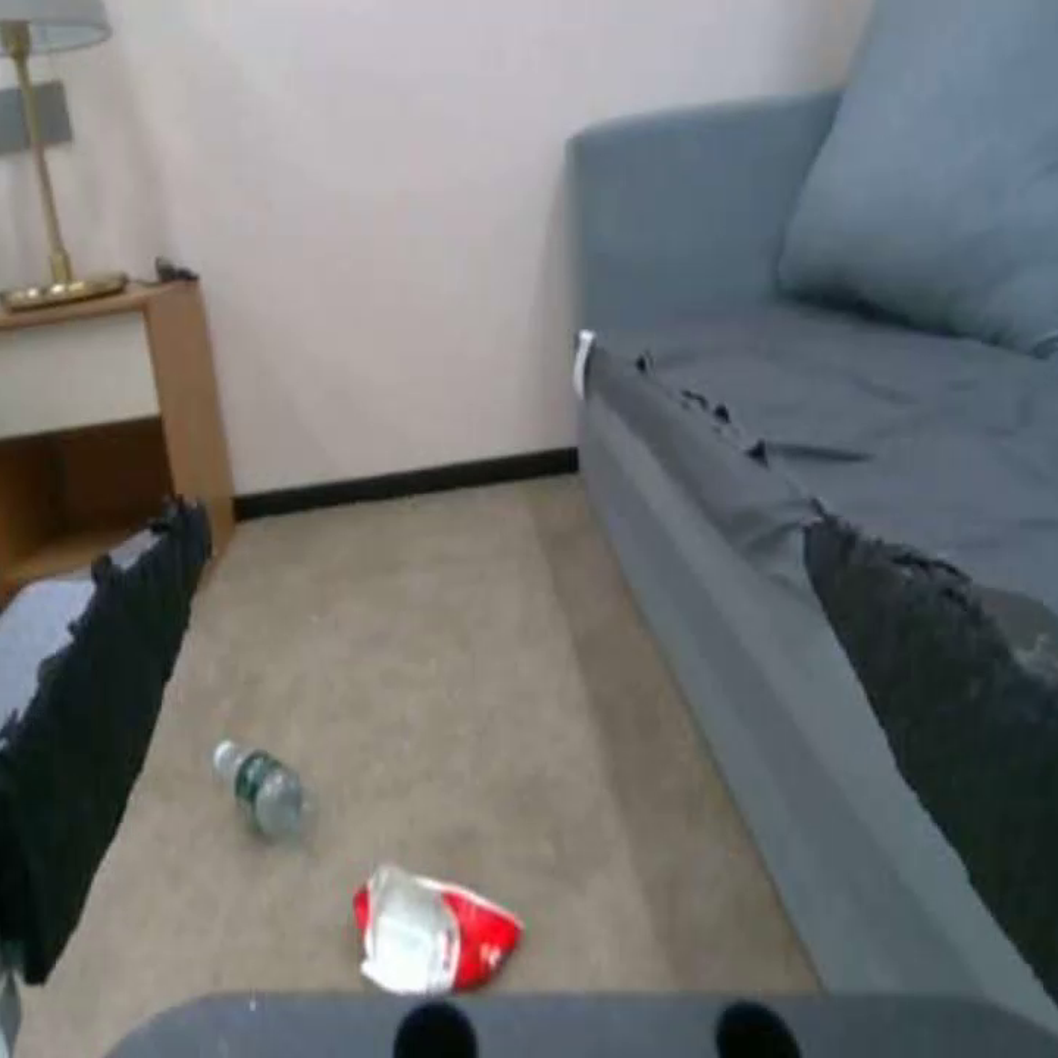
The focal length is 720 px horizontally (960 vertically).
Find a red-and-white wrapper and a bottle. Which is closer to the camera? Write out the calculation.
Red-and-white wrapper: at (437, 938), depth ≈ 66.1 cm
Bottle: at (269, 791), depth ≈ 81.7 cm
Compare the depths: 66.1 < 81.7
Closer: red-and-white wrapper
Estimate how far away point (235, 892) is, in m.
0.777
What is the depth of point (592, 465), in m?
1.355
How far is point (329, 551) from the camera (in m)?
1.507
